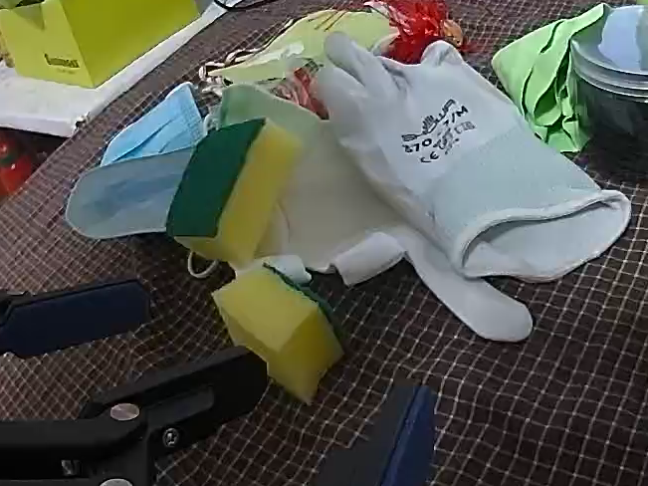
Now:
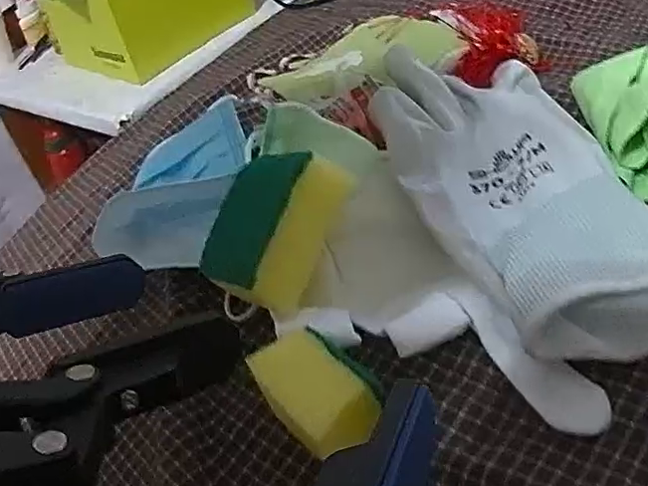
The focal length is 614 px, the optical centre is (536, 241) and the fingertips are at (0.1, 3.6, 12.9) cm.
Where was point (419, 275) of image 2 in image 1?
[361, 222]
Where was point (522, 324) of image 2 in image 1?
[451, 252]
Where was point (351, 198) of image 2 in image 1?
[299, 161]
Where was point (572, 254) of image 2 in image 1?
[492, 194]
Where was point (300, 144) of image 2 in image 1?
[253, 115]
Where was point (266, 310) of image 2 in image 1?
[226, 263]
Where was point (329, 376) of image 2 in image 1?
[285, 302]
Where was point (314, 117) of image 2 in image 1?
[263, 93]
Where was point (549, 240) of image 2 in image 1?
[473, 184]
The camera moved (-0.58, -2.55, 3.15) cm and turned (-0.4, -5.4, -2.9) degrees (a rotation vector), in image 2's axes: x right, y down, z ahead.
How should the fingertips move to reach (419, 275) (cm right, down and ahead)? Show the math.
In image 1: (361, 222)
Lens distortion: small
Without the rotation = (361, 222) rotated by (0.4, 5.4, 2.9) degrees = (423, 211)
Shift in y = 211 - 275 = -64 px
Pixels from centre = 211 - 241 = -30 px
Depth = (focal length · move down - pixels from centre · move ahead) / shift = (614 · (-2.55) - (-30) · 3.15) / (-64) = (-1565.7 - (-94.5)) / (-64) = -1471.2 / (-64) = 23.0 cm
Right of the camera = (x - centre x) · depth / focal length = (419 - 536) · 23.0 / 614 = -4.4 cm
Down from the camera = (y - centre y) · depth / focal length = (275 - 241) · 23.0 / 614 = 1.3 cm
From the fingertips = (right, down, depth) - fingertips = (-4.4, 1.3, 23.0) - (0.1, 3.6, 12.9) = (-4.5, -2.3, 10.1) cm
Between the fingers? no
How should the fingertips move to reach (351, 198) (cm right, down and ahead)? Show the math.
In image 1: (299, 161)
Lens distortion: too large to triangulate
Estimated depth ≈ 23.0 cm
Right of the camera ≈ -7.2 cm
Down from the camera ≈ -1.7 cm
From the fingertips = (right, down, depth) - fingertips = (-7.2, -1.7, 23.0) - (0.1, 3.6, 12.9) = (-7.3, -5.3, 10.1) cm
Between the fingers? no
